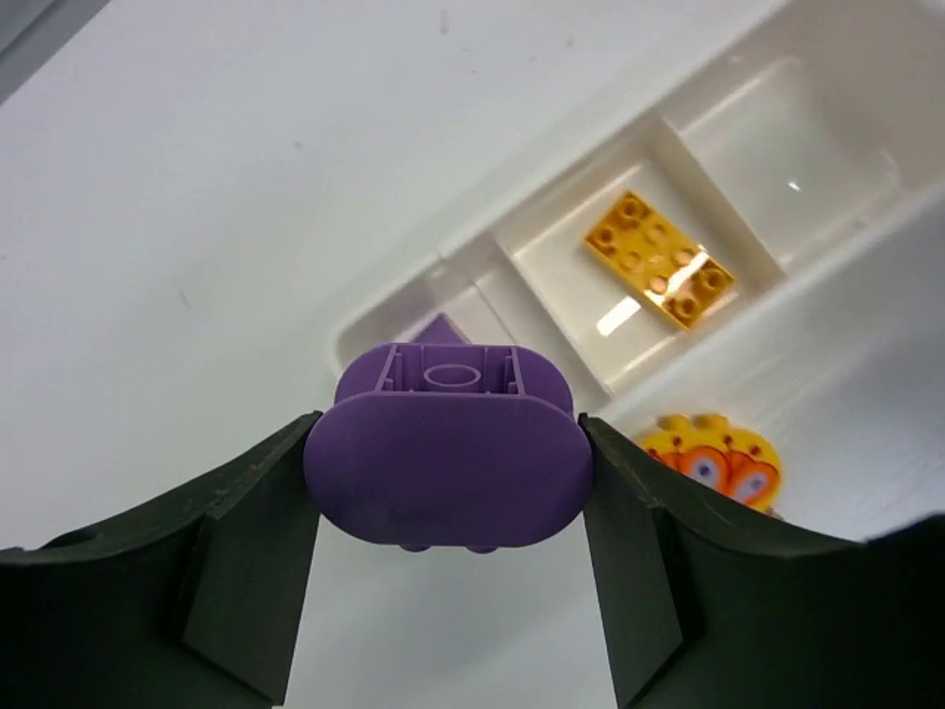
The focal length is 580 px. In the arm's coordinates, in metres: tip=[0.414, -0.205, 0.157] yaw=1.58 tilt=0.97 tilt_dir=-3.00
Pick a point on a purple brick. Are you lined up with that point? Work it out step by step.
Purple brick: pixel (448, 466)
Going straight down, the gripper lands at: (451, 427)
Error right in the picture ≈ 0.005 m
Error up in the picture ≈ -0.007 m
Picture right, in the arm's axes = (cos(yaw), sin(yaw)) = (cos(1.58), sin(1.58)) = (-0.009, 1.000)
Picture up, in the arm's axes = (-sin(yaw), cos(yaw)) = (-1.000, -0.009)
Move = error right * picture right + error up * picture up = 0.005 * (-0.009, 1.000) + (-0.007) * (-1.000, -0.009) = (0.007, 0.005) m
Target = tip + move = (0.414, -0.205) + (0.007, 0.005) = (0.421, -0.200) m
Length of the move = sqrt(0.007^2 + 0.005^2) = 0.009 m
Lined up (within 0.02 m)? 0.009 < 0.02, so yes
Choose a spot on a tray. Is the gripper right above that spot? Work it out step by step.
Tray: pixel (805, 148)
Going straight down, the gripper lands at: (451, 427)
Error right in the picture ≈ 0.136 m
Error up in the picture ≈ 0.121 m
Picture right, in the arm's axes = (cos(yaw), sin(yaw)) = (cos(1.58), sin(1.58)) = (-0.009, 1.000)
Picture up, in the arm's axes = (-sin(yaw), cos(yaw)) = (-1.000, -0.009)
Move = error right * picture right + error up * picture up = 0.136 * (-0.009, 1.000) + 0.121 * (-1.000, -0.009) = (-0.122, 0.135) m
Target = tip + move = (0.414, -0.205) + (-0.122, 0.135) = (0.292, -0.070) m
Length of the move = sqrt((-0.122)^2 + 0.135^2) = 0.182 m
Lined up (within 0.02 m)? 0.182 >= 0.02, so no
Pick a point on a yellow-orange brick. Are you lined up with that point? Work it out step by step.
Yellow-orange brick: pixel (660, 263)
Going straight down, the gripper lands at: (451, 427)
Error right in the picture ≈ 0.068 m
Error up in the picture ≈ 0.066 m
Picture right, in the arm's axes = (cos(yaw), sin(yaw)) = (cos(1.58), sin(1.58)) = (-0.009, 1.000)
Picture up, in the arm's axes = (-sin(yaw), cos(yaw)) = (-1.000, -0.009)
Move = error right * picture right + error up * picture up = 0.068 * (-0.009, 1.000) + 0.066 * (-1.000, -0.009) = (-0.067, 0.067) m
Target = tip + move = (0.414, -0.205) + (-0.067, 0.067) = (0.347, -0.138) m
Length of the move = sqrt((-0.067)^2 + 0.067^2) = 0.095 m
Lined up (within 0.02 m)? 0.095 >= 0.02, so no
